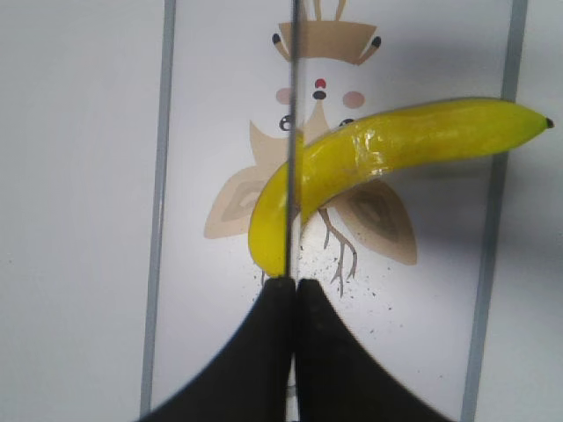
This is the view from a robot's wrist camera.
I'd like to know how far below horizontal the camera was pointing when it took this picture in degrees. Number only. 73
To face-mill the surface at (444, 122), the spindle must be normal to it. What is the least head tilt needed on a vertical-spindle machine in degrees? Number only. 16
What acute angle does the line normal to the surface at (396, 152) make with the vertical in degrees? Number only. 13
